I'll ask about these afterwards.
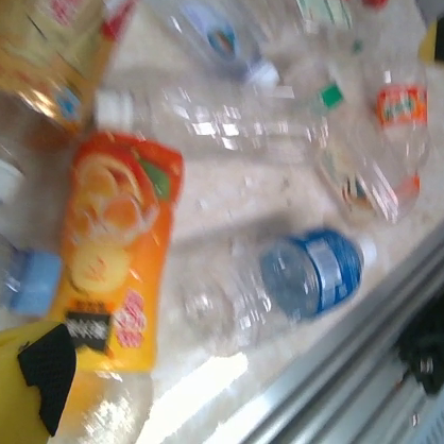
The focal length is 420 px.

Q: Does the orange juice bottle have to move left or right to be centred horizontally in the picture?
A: right
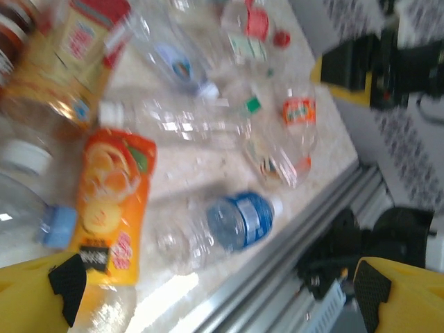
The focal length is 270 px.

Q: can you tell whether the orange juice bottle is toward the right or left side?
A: left
